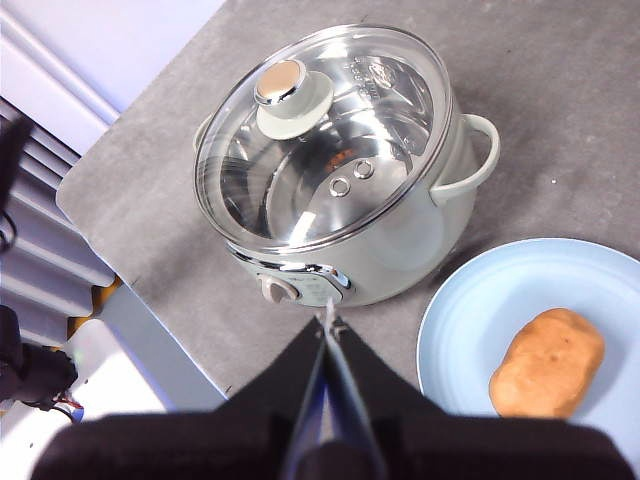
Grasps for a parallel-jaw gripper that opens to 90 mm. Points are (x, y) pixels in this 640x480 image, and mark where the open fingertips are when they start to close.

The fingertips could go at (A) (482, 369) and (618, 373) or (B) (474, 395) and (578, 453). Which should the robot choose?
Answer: A

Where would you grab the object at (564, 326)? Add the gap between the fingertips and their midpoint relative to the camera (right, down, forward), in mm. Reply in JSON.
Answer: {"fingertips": [[497, 344], [603, 401]], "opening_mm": 77, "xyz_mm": [160, 97, 330]}

